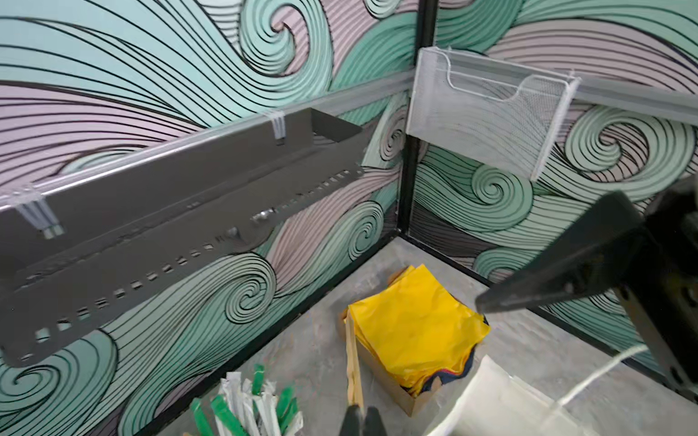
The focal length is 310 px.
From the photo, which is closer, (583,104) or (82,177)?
(82,177)

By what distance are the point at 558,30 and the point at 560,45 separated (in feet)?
0.07

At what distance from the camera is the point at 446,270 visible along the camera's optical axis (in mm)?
747

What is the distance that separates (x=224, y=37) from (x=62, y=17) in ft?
0.49

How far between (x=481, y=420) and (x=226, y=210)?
357 millimetres

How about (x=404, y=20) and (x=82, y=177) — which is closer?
(x=82, y=177)

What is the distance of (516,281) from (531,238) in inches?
23.96

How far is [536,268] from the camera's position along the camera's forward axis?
15.1cm

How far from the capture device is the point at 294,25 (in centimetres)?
45.9

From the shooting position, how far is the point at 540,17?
0.52 metres

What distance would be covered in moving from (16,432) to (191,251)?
365 mm

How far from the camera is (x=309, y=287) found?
72.3 cm

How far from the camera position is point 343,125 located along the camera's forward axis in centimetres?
44.5

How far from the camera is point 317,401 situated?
1.694ft

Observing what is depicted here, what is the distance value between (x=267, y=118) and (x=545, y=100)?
1.362 feet

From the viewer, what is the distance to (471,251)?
79.3 cm

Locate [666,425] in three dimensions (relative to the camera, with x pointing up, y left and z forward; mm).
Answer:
(-321, -527, 465)

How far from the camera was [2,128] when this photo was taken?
29.3 cm

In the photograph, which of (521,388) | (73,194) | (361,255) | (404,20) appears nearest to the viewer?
(521,388)

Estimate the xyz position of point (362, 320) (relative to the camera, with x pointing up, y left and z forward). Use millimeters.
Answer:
(-189, -27, 587)

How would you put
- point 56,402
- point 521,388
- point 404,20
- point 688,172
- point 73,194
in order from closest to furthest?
point 521,388 → point 73,194 → point 56,402 → point 688,172 → point 404,20

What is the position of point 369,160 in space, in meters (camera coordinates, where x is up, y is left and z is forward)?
(0.118, -0.048, 0.712)

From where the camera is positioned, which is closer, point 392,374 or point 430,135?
point 392,374
